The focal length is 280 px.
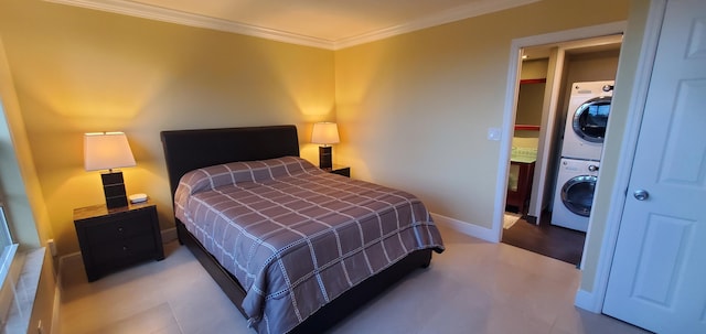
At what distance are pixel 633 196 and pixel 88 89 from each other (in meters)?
4.15

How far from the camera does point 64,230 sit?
248cm

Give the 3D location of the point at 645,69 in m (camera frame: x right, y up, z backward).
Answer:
(1.64, 0.54, -1.57)

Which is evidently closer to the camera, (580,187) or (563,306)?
(563,306)

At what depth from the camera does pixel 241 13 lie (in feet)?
9.30

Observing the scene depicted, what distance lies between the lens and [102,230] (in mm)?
2281

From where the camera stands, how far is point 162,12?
105 inches

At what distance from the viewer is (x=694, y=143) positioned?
1491 millimetres

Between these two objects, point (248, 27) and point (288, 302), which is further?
point (248, 27)

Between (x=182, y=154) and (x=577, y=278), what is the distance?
377cm

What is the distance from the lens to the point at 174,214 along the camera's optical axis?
115 inches

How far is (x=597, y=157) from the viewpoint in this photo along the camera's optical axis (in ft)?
10.00

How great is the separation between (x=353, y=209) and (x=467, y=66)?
1945mm

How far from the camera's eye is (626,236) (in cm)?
174

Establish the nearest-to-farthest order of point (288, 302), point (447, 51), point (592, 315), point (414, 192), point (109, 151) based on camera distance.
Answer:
point (288, 302)
point (592, 315)
point (109, 151)
point (447, 51)
point (414, 192)

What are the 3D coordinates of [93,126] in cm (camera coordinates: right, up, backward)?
(-231, 36, -250)

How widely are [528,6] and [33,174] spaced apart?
422 centimetres

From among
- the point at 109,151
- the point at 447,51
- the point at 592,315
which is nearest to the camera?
the point at 592,315

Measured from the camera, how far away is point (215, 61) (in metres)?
3.07

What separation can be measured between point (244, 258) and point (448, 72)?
2.65 meters

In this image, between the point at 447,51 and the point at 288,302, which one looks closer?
the point at 288,302

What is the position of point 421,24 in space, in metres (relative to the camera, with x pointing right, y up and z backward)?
(0.76, 1.57, -3.10)

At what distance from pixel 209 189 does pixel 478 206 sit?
2.75m
